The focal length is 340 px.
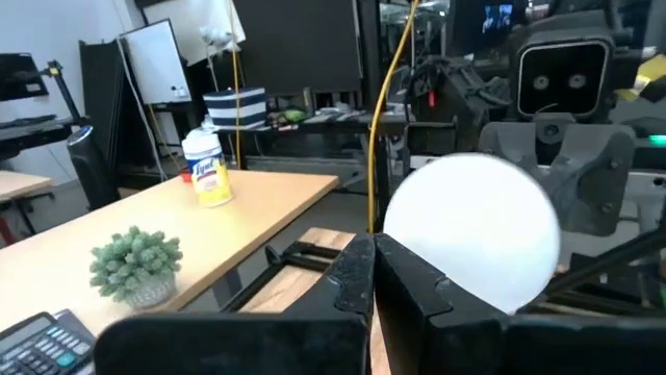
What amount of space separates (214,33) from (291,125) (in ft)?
6.877

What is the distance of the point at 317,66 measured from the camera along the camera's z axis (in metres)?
3.356

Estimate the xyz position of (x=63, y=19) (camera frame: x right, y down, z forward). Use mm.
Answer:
(-2812, -1771, 3441)

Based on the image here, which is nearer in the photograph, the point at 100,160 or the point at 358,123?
the point at 100,160

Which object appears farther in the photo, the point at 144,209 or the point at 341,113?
the point at 341,113

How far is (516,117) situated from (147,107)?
4323 millimetres

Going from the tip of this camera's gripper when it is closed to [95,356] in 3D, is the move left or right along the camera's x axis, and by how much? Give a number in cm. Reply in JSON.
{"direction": "left", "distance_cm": 3.6}

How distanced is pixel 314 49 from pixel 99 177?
2.381 meters

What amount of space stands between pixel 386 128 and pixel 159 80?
3.602m

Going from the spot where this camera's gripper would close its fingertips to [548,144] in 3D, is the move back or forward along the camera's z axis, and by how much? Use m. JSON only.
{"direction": "forward", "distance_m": 0.086}

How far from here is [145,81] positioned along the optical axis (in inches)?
149.37

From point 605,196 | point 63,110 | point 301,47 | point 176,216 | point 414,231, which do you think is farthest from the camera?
point 301,47

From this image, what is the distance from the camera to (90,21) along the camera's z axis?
11.884 feet

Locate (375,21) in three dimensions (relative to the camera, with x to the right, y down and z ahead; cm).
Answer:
(11.1, -48.2, 95.3)

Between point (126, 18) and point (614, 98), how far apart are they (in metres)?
4.805

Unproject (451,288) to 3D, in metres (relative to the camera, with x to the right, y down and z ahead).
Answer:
(0.023, 0.020, 0.068)

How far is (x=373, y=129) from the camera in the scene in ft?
3.179

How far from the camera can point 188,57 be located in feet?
12.394

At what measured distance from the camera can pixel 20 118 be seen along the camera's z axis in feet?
8.479

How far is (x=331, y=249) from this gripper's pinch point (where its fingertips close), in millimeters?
748

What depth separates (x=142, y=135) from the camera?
12.728ft

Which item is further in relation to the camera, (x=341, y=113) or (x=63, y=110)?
(x=63, y=110)

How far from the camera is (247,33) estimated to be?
11.571 feet

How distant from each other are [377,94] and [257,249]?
57.8cm

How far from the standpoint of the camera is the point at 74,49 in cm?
354.0

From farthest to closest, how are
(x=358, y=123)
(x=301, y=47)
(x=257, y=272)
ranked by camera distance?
(x=301, y=47)
(x=358, y=123)
(x=257, y=272)

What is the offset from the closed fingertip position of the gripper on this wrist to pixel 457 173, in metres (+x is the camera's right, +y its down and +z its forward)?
(0.035, -0.026, 0.016)
